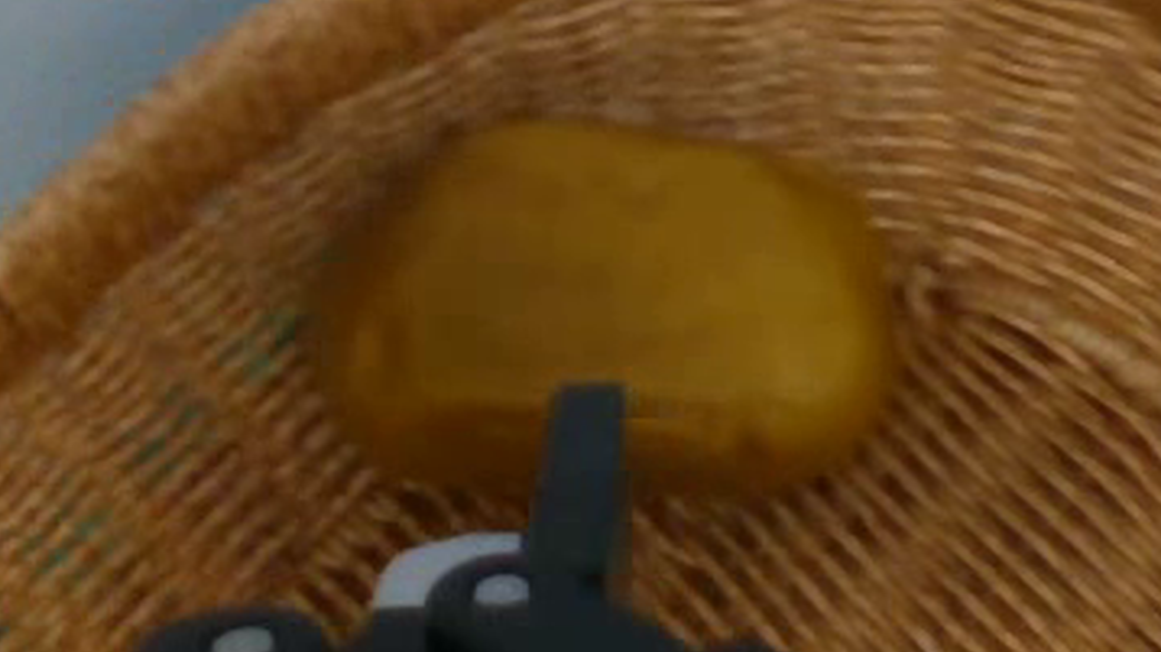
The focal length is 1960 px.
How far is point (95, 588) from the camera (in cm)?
31.7
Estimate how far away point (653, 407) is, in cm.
29.3
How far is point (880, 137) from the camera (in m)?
0.337
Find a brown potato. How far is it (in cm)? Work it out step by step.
Position in the image: (695, 274)
Edges: (319, 302), (887, 312)
Span in the image = √((887 - 319)² + (312 - 302)²) = 568 px
Physical span ≈ 9.1 cm
Depth = focal length × physical span / span in the image = 1960 × 9.1 / 568 = 31.4 cm
